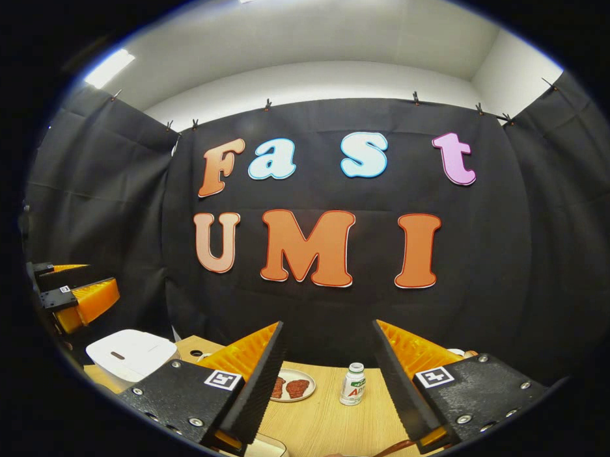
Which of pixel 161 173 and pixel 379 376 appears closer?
pixel 379 376

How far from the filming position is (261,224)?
0.836 metres

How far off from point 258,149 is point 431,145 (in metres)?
0.785

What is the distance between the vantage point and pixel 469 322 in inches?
21.71

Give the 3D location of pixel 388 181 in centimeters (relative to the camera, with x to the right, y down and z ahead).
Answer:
(30.9, -20.5, 72.0)

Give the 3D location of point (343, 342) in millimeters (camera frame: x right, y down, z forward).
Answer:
(141, 516, 702)

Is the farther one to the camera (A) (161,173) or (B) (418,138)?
(A) (161,173)

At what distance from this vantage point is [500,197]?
57.4 centimetres

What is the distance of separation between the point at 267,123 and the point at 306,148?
0.320 meters

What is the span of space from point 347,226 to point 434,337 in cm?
61.8

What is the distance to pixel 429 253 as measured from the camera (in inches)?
25.58

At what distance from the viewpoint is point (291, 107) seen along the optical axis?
90.8cm

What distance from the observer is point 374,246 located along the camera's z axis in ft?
2.326

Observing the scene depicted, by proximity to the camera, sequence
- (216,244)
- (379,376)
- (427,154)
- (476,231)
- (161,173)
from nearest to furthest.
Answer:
(379,376) < (476,231) < (427,154) < (216,244) < (161,173)

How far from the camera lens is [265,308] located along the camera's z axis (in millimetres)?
812

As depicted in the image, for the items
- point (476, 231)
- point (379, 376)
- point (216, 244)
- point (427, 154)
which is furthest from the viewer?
point (216, 244)

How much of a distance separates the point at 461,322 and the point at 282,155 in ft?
3.602

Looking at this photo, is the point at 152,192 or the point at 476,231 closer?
the point at 476,231

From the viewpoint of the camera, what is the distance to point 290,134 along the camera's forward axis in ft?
2.879

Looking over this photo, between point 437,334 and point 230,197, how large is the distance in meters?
1.120

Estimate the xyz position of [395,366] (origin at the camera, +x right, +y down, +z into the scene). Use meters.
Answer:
(0.043, 0.079, 0.075)

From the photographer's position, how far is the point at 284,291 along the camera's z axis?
787 millimetres

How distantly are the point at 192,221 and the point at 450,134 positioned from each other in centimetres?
136.2
